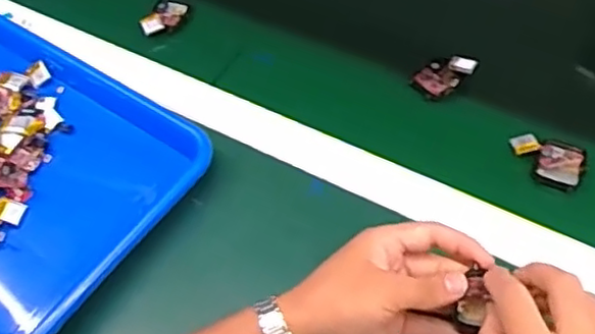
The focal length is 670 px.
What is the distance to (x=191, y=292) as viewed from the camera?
1.688ft

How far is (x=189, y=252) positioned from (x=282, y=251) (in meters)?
0.07

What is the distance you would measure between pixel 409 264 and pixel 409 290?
0.105 ft

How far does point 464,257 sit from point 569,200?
0.14m

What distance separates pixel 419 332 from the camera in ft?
1.51

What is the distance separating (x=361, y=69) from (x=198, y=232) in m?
0.20

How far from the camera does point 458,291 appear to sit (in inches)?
16.97

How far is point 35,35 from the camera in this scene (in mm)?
675

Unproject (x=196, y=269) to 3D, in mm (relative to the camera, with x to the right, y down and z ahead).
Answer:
(-79, 79, 521)

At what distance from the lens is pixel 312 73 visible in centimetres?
60.3

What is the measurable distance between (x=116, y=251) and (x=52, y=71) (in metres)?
0.22

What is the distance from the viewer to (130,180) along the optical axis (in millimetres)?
548

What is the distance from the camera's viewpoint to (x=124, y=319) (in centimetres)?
49.9

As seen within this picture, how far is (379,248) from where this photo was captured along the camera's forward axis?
44.7 cm

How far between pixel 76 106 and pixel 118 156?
78mm

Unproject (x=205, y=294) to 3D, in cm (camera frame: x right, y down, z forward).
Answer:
(-7.1, 9.7, 51.6)

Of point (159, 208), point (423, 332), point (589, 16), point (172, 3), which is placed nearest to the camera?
point (423, 332)

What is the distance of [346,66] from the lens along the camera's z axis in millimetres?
598

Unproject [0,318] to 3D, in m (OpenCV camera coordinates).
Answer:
(-0.219, 0.111, 0.494)

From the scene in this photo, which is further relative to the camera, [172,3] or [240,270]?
[172,3]

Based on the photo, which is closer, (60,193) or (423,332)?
(423,332)

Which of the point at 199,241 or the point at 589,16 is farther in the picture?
the point at 589,16

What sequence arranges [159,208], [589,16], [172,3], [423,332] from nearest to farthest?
[423,332] < [159,208] < [172,3] < [589,16]
